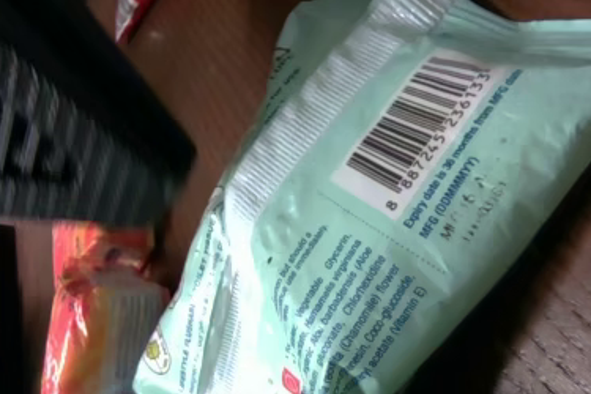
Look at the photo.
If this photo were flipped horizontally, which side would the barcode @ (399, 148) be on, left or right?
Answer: Left
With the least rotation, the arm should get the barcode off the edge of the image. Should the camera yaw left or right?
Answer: Left
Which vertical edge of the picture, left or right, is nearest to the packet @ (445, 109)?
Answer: Right
